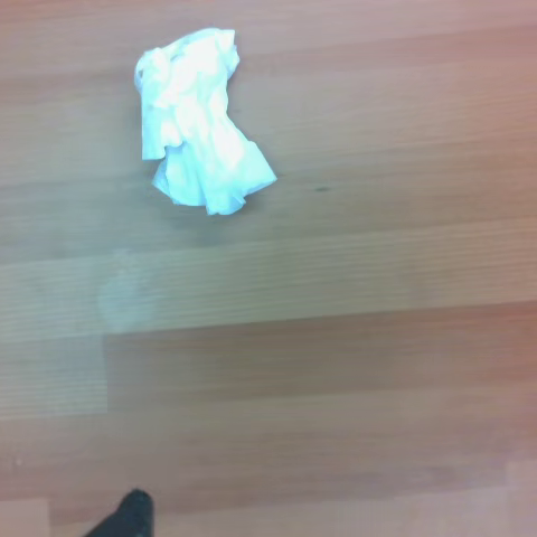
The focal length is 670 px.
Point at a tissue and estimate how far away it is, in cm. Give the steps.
Pixel: (199, 120)
Edge pixels: (173, 42), (222, 213)
Size in pixels = √((222 - 173)² + (213 - 42)²) = 178 px
Actual size ≈ 9.2 cm
Distance from the camera = focal length × actual size / size in pixels = 670 × 9.2 / 178 = 34.6 cm
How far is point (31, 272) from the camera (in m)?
0.360
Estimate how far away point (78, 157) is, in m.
0.360
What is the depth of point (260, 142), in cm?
36.0
